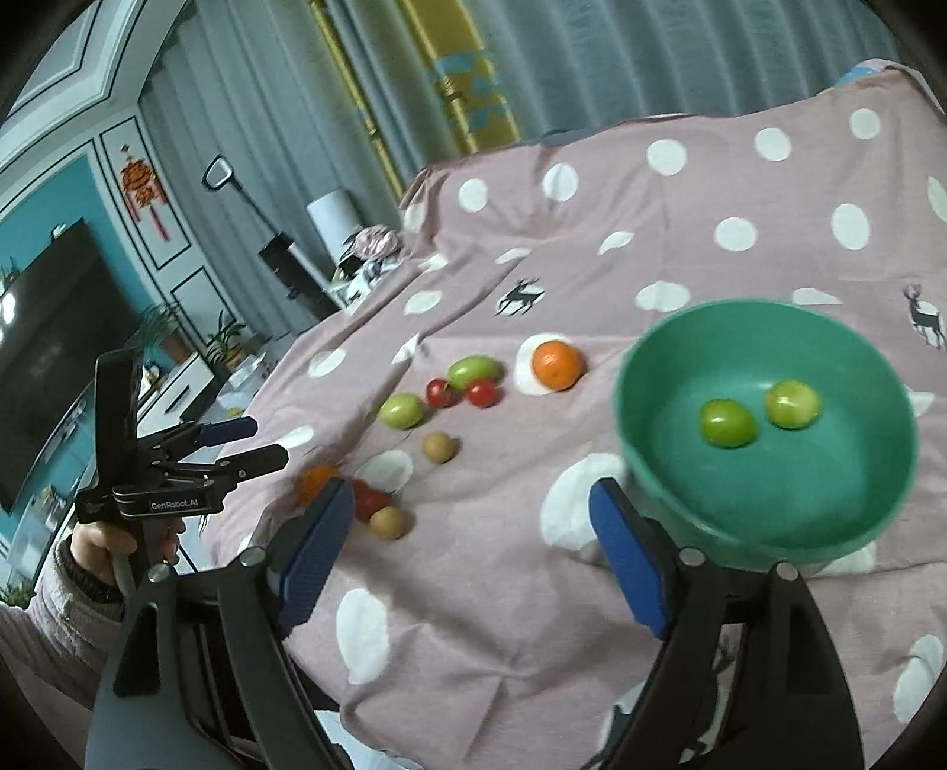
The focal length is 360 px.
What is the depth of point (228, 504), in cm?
37.0
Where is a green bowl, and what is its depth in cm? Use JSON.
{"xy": [725, 514], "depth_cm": 18.3}
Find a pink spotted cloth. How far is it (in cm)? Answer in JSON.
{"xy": [474, 642], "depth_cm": 15.6}
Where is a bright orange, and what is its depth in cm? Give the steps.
Position in the image: (557, 362)
Endpoints: (538, 346), (575, 383)
Apparent size = √((575 - 538)² + (383 - 346)²) = 52 px
Real size ≈ 4.7 cm
Distance = focal length · real size / apparent size = 360 · 4.7 / 52 = 32.5 cm
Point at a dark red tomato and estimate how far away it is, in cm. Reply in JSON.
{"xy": [481, 394], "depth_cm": 35.0}
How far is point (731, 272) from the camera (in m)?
0.367
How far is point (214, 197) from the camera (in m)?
1.539
